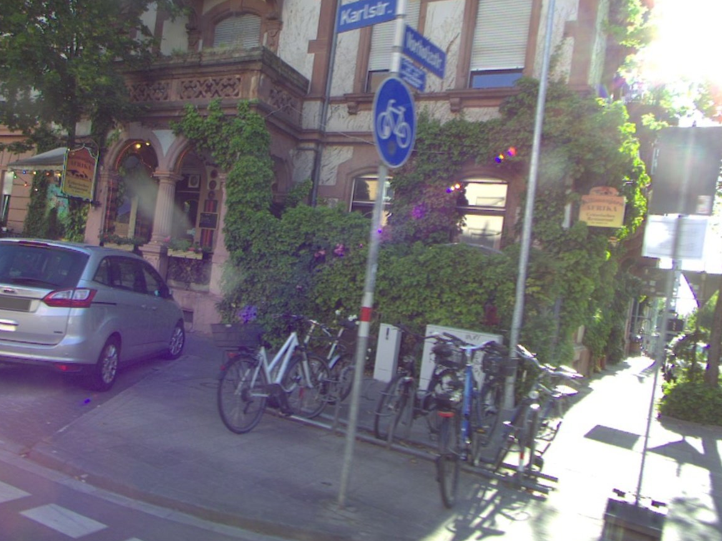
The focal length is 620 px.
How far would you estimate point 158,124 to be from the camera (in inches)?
527

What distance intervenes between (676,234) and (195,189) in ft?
41.5

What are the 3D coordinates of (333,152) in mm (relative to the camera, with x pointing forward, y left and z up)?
(13806, 647, 2532)

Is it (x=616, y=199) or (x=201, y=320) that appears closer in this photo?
(x=616, y=199)

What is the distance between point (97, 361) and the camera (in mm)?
6558

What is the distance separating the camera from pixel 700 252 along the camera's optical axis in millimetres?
4732

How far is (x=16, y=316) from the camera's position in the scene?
6127 millimetres

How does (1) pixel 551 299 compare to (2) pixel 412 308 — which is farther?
(2) pixel 412 308

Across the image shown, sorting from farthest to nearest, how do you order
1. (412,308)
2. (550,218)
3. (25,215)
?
(25,215) → (550,218) → (412,308)

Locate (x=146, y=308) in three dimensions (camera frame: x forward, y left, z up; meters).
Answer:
(7.80, 2.81, -0.48)

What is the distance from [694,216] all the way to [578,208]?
23.9 ft

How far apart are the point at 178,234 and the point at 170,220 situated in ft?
9.71

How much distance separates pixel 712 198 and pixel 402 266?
5942 mm

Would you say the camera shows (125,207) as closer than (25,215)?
Yes

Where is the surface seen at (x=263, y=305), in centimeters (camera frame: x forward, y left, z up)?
(1139, 184, -63)

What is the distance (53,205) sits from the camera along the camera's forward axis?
17643 mm

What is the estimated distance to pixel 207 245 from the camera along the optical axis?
1476 centimetres

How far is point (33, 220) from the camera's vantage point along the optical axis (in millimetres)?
17821

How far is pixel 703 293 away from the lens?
13299 millimetres

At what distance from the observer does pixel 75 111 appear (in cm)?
1202

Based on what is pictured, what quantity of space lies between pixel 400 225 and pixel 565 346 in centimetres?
380

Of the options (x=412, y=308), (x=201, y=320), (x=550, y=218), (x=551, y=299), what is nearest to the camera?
(x=551, y=299)

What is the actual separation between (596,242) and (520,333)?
10.1 ft
